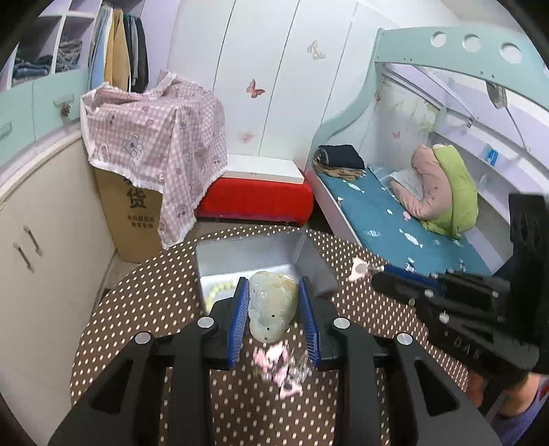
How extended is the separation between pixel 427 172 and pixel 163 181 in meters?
1.524

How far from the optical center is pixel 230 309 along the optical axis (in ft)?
0.295

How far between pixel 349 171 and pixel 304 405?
143.9 centimetres

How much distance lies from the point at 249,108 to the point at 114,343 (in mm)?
1469

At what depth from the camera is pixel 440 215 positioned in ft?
3.531

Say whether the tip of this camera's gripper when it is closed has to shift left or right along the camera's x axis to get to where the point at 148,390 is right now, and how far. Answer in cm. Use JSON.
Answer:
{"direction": "left", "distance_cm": 4.1}

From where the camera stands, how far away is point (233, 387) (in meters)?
0.169

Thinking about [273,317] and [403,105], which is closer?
[273,317]

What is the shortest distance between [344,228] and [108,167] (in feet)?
3.720

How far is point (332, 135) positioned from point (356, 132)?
21.7 cm

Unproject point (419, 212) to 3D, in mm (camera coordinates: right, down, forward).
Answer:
(946, -114, 1159)

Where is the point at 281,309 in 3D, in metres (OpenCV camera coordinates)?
(0.004, 0.046, 0.116)

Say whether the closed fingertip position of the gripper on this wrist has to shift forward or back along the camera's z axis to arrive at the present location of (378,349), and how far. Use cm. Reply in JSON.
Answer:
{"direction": "back", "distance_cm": 6.7}

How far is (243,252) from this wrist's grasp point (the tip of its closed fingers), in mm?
138

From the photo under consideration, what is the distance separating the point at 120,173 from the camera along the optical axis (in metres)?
0.646

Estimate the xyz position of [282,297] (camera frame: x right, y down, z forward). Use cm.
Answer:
(0.4, 3.9, 11.8)

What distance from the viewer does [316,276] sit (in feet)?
0.846

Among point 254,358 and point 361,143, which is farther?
point 361,143

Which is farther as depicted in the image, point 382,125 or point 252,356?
point 382,125

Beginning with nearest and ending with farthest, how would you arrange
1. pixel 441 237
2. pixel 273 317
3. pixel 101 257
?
1. pixel 273 317
2. pixel 101 257
3. pixel 441 237

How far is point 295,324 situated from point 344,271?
132mm

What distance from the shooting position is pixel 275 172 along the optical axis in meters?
1.340

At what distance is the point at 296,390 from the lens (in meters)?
0.175

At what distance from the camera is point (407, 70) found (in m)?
1.061

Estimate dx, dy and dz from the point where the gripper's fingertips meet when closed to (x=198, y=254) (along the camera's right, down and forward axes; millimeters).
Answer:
(-88, -7, 100)

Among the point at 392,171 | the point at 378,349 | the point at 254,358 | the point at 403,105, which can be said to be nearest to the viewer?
the point at 378,349

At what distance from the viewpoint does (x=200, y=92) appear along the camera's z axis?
934mm
